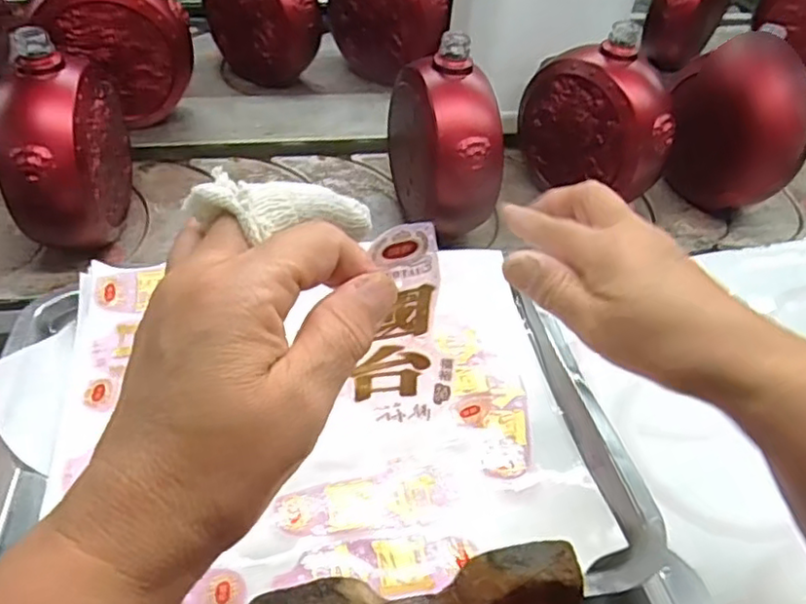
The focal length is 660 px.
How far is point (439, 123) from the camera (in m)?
0.493
